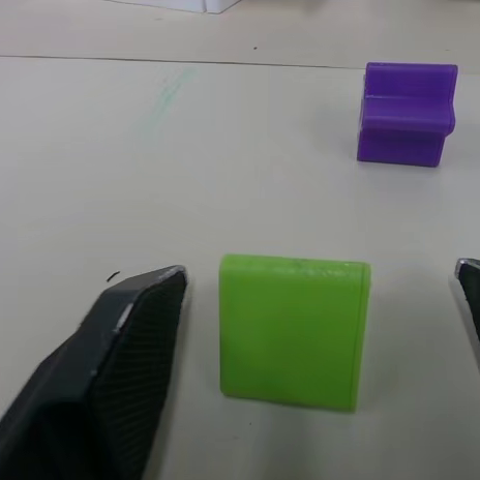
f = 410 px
<question>Need the closer of the purple block at (408, 114) and the light green block at (293, 331) to the camera.
A: the light green block B: the purple block</question>
<answer>A</answer>
<question>the purple block at (408, 114), width
A: 1.5 centimetres B: 3.1 centimetres</question>
<answer>B</answer>
<question>Does the light green block at (293, 331) measure less than 1 centimetre from side to side?
A: Yes B: No</question>
<answer>B</answer>
